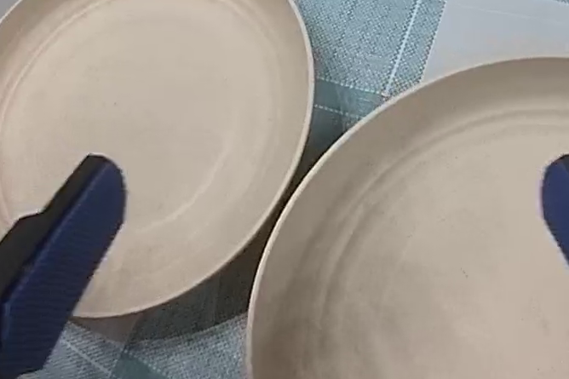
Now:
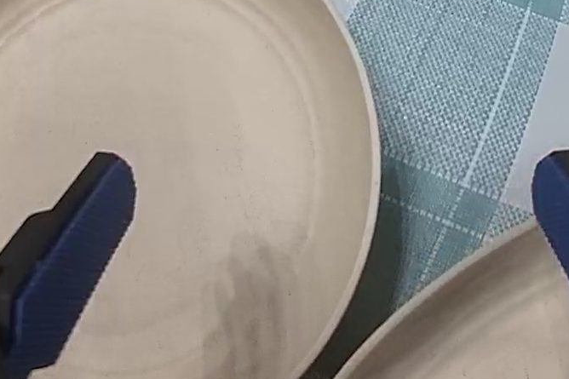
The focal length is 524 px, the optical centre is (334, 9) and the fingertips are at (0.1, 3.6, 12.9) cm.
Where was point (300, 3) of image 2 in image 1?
out of view
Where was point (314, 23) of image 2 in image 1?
[272, 0]
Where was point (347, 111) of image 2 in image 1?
[295, 55]
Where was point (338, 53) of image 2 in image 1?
[288, 18]
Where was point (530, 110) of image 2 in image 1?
[432, 40]
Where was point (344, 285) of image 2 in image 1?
[287, 169]
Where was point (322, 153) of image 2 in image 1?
[279, 82]
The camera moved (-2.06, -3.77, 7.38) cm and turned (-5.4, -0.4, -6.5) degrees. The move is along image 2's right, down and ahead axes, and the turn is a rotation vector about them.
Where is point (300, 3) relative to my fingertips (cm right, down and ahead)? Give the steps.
Same point in image 1: out of view, so can't triangulate
Depth by eye ≈ 17.4 cm
Right of the camera = (x - centre x) * depth / focal length = (300 - 334) * 17.4 / 524 = -1.1 cm
Down from the camera = (y - centre y) * depth / focal length = (3 - 9) * 17.4 / 524 = -0.2 cm
From the fingertips = (right, down, depth) - fingertips = (-1.1, -0.2, 17.4) - (0.1, 3.6, 12.9) = (-1.2, -3.8, 4.5) cm
Between the fingers? no
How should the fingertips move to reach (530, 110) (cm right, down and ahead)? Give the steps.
Same point in image 1: (432, 40)
Lens distortion: large, but it has little effect on this depth
With the camera's turn undone = (432, 40) rotated by (5.4, 0.4, 6.5) degrees = (434, 2)
Shift in y = 2 - 110 = -108 px
Pixels from centre = 2 - 9 = -7 px
Depth = (focal length * move down - pixels from centre * move ahead) / shift = (524 * (-3.77) - (-7) * 7.38) / (-108) = (-1975.48 - (-51.66)) / (-108) = -1923.82 / (-108) = 17.8 cm
Right of the camera ≈ 7.1 cm
Down from the camera ≈ 3.7 cm
From the fingertips = (right, down, depth) - fingertips = (7.1, 3.7, 17.8) - (0.1, 3.6, 12.9) = (7.0, 0.1, 4.9) cm
Between the fingers? no
